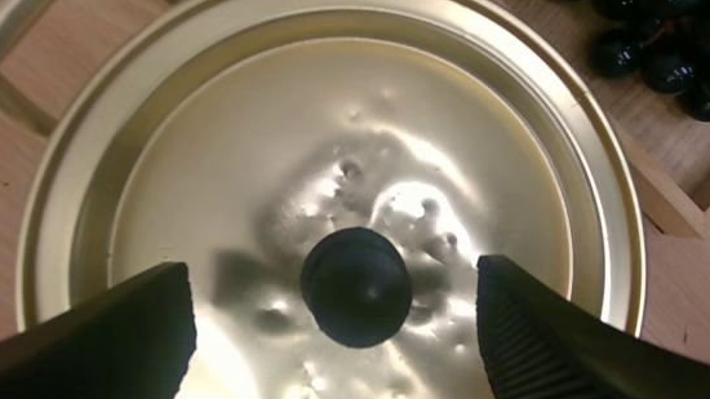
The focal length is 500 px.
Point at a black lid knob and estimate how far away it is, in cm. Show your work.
Position in the image: (356, 292)
Opposite edges: (313, 312), (402, 261)
Size in the image = √((402 − 313)² + (312 − 261)²) = 103 px
Actual size ≈ 2.3 cm
Depth = focal length × actual size / size in the image = 500 × 2.3 / 103 = 11.2 cm
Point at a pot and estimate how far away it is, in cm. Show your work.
Position in the image: (297, 105)
Opposite edges: (26, 213), (639, 213)
Size in the image = 639 − 26 = 613 px
Actual size ≈ 16.6 cm
Depth = focal length × actual size / size in the image = 500 × 16.6 / 613 = 13.5 cm
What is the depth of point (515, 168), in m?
0.148
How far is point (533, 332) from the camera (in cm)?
8.4
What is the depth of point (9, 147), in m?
0.194
